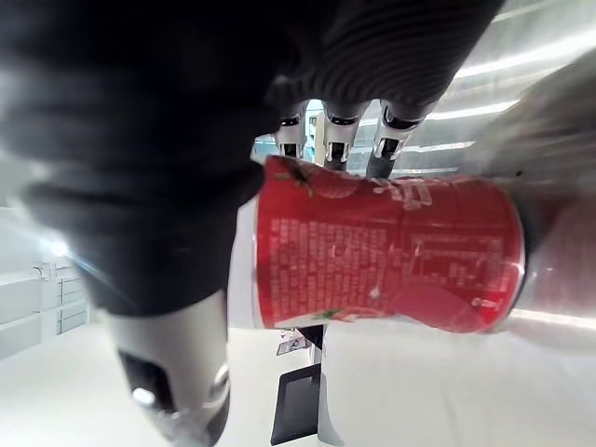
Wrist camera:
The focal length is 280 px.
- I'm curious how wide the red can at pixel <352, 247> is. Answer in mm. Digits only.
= 47
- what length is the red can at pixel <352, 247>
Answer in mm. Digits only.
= 86
